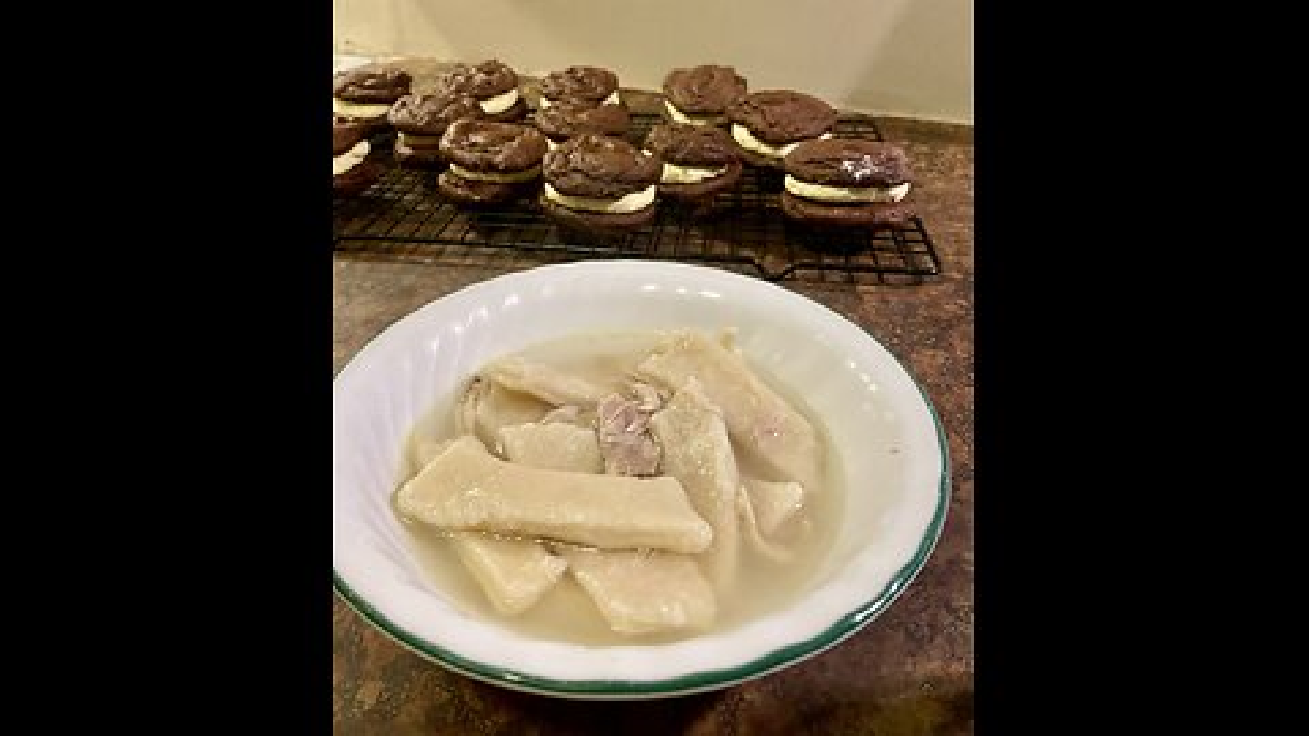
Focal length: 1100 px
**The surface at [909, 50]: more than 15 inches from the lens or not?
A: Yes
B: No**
A

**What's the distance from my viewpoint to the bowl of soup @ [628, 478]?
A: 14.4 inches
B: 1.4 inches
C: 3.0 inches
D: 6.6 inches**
A

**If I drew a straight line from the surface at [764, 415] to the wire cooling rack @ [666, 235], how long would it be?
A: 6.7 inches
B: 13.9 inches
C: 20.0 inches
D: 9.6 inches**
D

